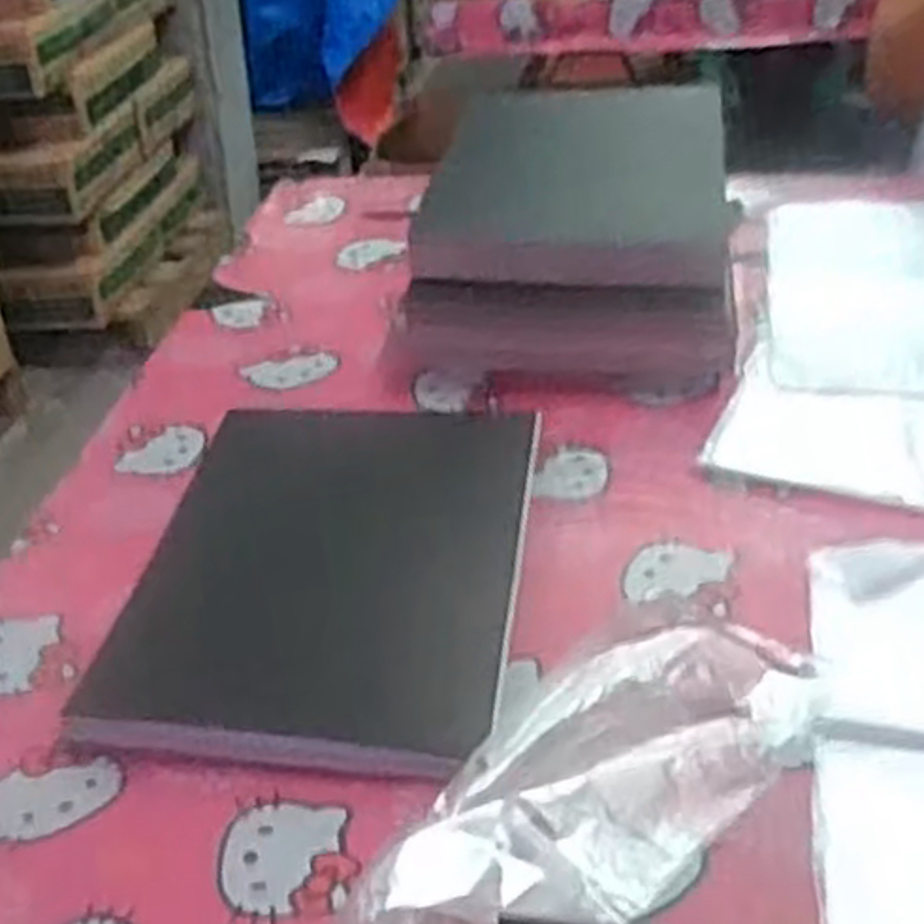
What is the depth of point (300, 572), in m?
0.83
